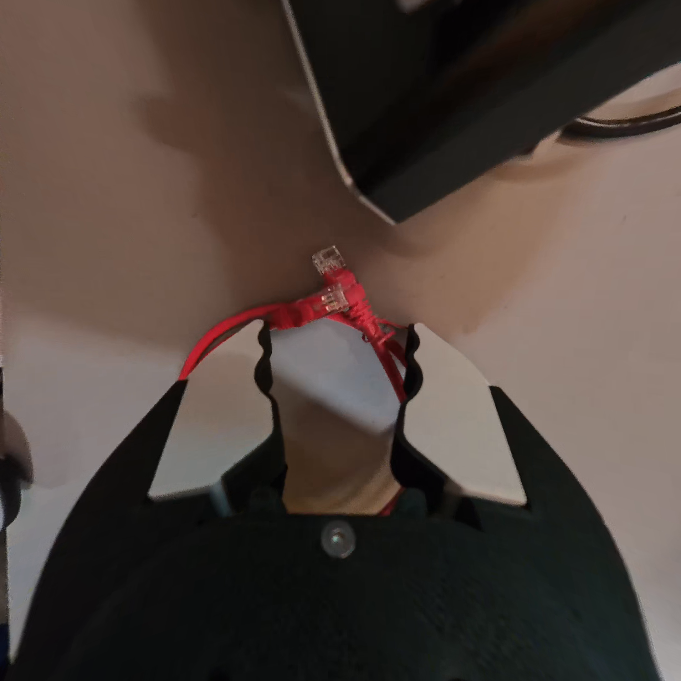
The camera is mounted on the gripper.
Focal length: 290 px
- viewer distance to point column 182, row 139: 0.13 meters
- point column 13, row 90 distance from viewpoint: 0.13 meters
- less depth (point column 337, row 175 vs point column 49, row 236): point column 337, row 175
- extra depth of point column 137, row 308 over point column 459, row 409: 0.08 meters
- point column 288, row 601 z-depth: 0.04 meters
